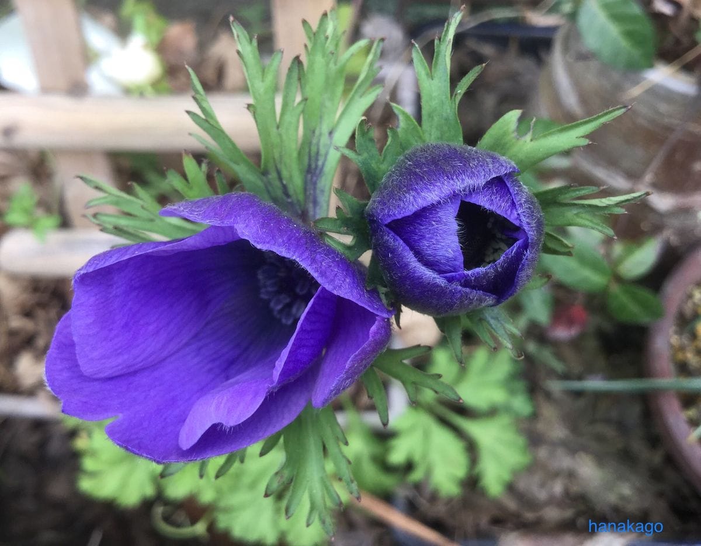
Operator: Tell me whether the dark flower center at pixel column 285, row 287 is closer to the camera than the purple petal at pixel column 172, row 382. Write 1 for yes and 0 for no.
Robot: 0
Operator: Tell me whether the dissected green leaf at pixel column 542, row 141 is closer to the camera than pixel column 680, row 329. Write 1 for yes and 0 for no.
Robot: 1
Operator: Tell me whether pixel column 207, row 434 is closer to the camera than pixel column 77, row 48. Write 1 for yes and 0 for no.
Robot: 1
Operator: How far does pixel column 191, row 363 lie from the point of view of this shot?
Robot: 6.4 in
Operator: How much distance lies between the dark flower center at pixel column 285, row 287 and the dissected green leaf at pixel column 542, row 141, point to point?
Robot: 2.3 in
